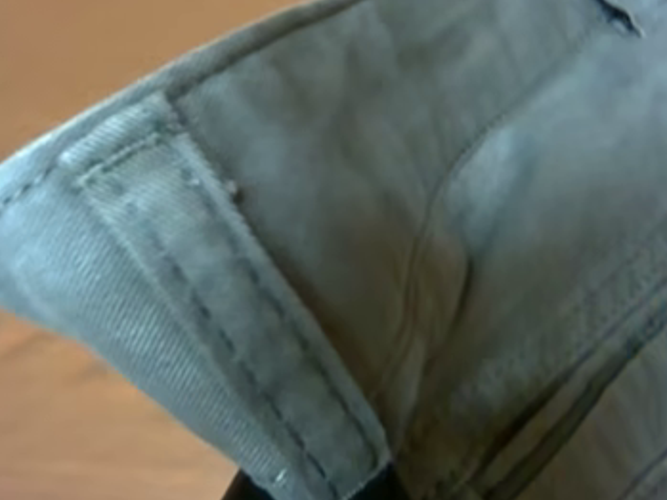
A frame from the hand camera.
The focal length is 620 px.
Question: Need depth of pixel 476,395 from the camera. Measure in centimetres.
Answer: Approximately 16.9 centimetres

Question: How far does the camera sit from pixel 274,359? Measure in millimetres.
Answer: Approximately 69 millimetres

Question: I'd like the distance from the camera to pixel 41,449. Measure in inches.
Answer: Approximately 11.0 inches

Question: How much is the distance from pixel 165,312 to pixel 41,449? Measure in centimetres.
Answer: Approximately 25.7 centimetres

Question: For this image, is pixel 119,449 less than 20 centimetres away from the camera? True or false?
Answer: False

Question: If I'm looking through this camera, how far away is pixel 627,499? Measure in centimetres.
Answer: Approximately 15.3 centimetres

